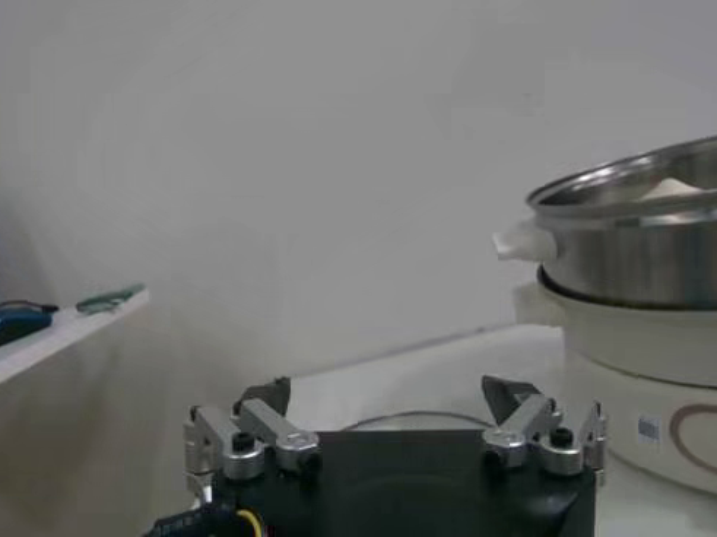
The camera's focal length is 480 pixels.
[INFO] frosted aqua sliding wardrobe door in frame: no
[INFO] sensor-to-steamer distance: 11.2 inches
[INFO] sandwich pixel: sandwich not visible
